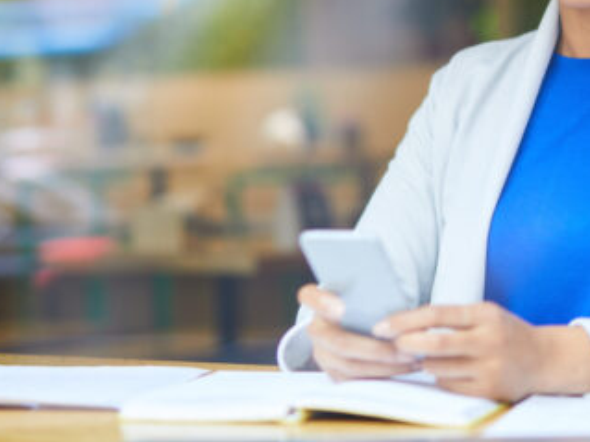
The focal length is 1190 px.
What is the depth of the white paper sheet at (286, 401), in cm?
92.9
